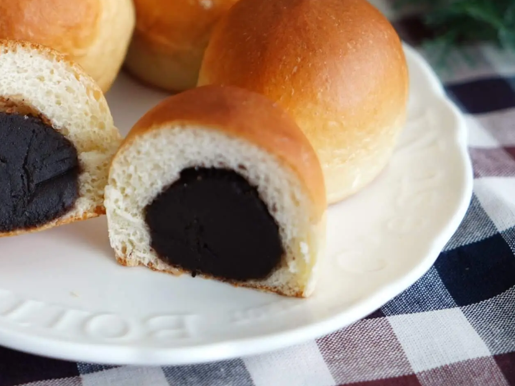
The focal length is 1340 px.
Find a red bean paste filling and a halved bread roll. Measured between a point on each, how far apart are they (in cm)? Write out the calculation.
Red bean paste filling: pixel (214, 225), depth ≈ 38.7 cm
Halved bread roll: pixel (3, 143), depth ≈ 40.2 cm
Difference across the image ≈ 6.6 cm
Depth difference = 40.2 - 38.7 = 1.5 cm
Straight-line distance = sqrt(difference across the image^2 + depth difference^2) = sqrt(6.6^2 + 1.5^2) = 6.8 cm
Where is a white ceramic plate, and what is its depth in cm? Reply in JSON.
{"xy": [139, 301], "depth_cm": 38.7}
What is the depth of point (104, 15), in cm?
43.0
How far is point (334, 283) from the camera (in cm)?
38.6
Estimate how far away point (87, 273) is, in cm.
39.8
